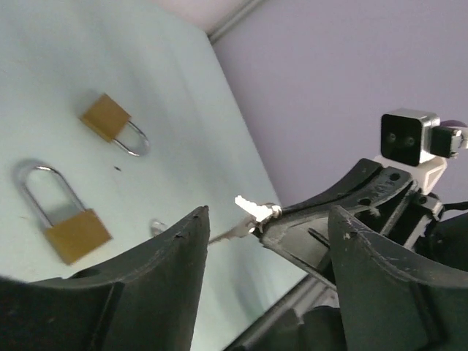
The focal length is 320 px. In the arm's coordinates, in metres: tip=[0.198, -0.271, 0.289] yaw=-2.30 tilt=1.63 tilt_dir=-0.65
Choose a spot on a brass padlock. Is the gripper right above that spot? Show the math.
Brass padlock: pixel (76, 235)
Where the gripper would land: (5, 342)
Offset right in the picture: about 0.005 m
Offset up in the picture: about 0.105 m
Picture right, in the arm's axes = (cos(yaw), sin(yaw)) = (cos(-2.30), sin(-2.30)) = (-0.666, -0.746)
Picture up, in the arm's axes = (-sin(yaw), cos(yaw)) = (0.746, -0.666)
Move = offset right * picture right + offset up * picture up = 0.005 * (-0.666, -0.746) + 0.105 * (0.746, -0.666) = (0.075, -0.074) m
Goal = tip + move = (0.198, -0.271) + (0.075, -0.074) = (0.273, -0.345) m
Length of the move = sqrt(0.075^2 + (-0.074)^2) = 0.105 m
Lined up (within 0.02 m)? 0.105 >= 0.02, so no
